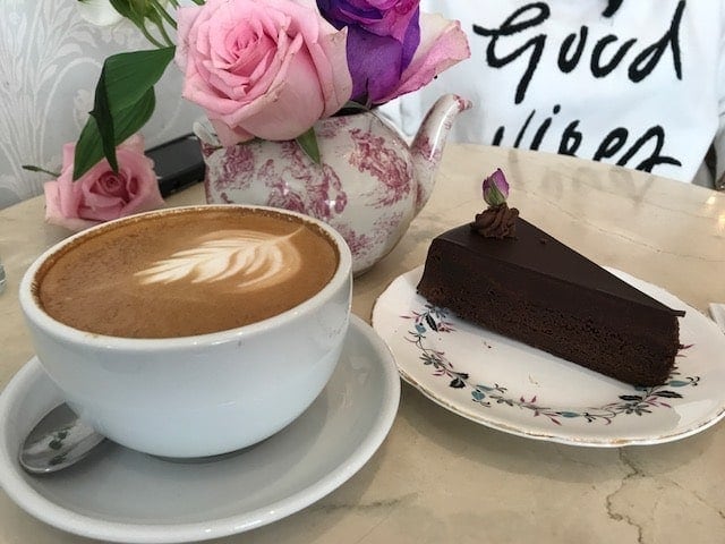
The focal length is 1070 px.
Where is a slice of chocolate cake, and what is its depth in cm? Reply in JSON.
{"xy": [549, 297], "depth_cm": 49.3}
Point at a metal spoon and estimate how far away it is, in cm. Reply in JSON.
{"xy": [58, 442], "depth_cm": 38.6}
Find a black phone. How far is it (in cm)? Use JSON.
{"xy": [178, 163], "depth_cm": 66.9}
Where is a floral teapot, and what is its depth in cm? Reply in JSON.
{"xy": [343, 176], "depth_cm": 48.4}
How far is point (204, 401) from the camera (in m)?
0.356
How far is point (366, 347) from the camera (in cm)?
43.7
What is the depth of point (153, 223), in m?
0.423
